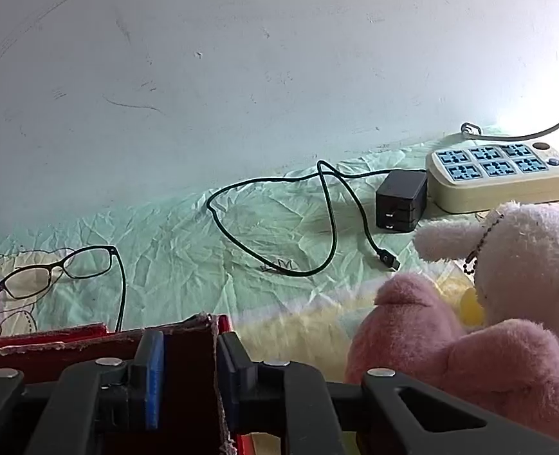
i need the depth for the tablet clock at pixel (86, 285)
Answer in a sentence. I can't spot any tablet clock.
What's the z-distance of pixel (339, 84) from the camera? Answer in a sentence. I'd say 59.6 cm.
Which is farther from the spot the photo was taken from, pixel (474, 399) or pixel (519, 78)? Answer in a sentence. It would be pixel (519, 78).
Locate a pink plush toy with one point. (496, 372)
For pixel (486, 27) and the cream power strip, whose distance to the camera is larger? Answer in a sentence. Pixel (486, 27) is deeper.
